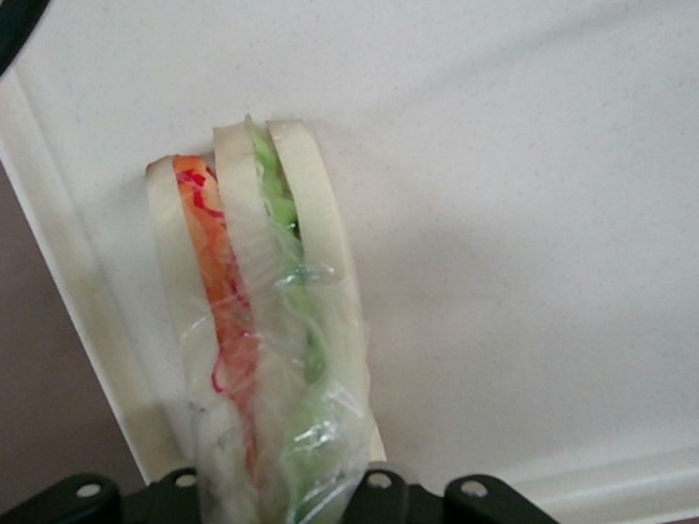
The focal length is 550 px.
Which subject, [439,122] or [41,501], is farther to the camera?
[439,122]

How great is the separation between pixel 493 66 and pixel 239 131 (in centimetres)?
7.9

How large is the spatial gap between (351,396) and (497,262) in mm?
85

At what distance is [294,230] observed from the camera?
145 millimetres

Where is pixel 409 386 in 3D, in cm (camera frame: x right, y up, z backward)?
(2.1, -4.4, -19.6)

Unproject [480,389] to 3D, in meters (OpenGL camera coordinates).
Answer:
(0.046, -0.045, -0.195)

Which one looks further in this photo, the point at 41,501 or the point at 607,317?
the point at 607,317

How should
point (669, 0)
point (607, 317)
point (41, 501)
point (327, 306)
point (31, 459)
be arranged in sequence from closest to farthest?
1. point (41, 501)
2. point (327, 306)
3. point (669, 0)
4. point (607, 317)
5. point (31, 459)

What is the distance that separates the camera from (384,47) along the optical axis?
16.8cm

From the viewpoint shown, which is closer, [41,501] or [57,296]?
[41,501]

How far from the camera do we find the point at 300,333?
12.6cm

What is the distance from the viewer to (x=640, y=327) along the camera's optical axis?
18.5cm

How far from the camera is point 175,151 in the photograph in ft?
0.594

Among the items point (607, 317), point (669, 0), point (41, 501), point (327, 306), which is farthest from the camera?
point (607, 317)

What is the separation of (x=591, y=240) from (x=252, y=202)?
11.0 centimetres

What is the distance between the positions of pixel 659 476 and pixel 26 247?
0.797ft

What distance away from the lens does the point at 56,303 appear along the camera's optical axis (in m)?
0.202

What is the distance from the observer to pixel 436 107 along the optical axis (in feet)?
0.563

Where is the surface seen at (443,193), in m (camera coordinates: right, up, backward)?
(0.030, 0.022, -0.178)

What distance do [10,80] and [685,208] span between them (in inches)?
8.71

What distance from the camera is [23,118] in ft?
0.591

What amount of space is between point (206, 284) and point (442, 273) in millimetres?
83

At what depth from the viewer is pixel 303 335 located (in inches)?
4.94
